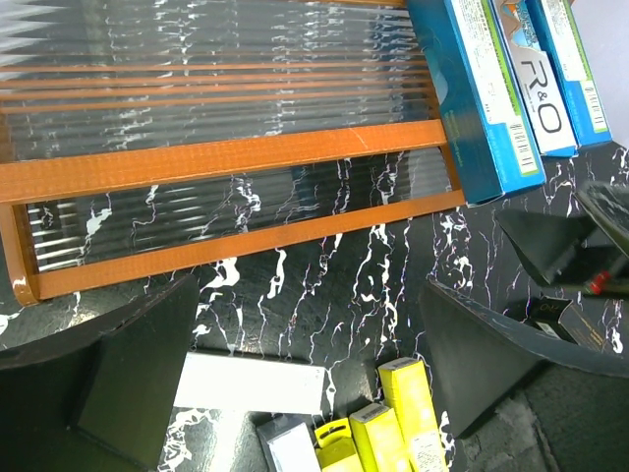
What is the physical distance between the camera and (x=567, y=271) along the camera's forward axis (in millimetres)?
333

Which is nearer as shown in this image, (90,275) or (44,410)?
(44,410)

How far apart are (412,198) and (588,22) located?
31.7 cm

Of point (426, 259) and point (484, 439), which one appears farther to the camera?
point (426, 259)

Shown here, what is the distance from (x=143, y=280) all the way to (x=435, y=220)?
1.146 feet

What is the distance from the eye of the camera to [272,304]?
394 mm

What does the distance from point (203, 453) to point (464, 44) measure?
404 mm

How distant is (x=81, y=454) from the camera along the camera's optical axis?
76mm

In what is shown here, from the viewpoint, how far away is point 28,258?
296mm

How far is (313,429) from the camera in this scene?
0.388 meters

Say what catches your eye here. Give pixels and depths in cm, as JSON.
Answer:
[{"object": "silver-grey carton", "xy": [252, 384], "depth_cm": 33.6}]

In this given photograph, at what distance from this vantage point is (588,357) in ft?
0.250

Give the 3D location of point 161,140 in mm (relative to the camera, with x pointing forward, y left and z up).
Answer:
(376, 152, 98)

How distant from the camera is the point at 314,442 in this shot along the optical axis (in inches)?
15.15

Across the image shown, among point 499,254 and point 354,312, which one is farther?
point 499,254

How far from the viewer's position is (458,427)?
0.366ft

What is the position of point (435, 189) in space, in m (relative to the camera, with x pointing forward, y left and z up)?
(0.500, -0.157, 0.066)

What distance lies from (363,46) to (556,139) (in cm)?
28.1
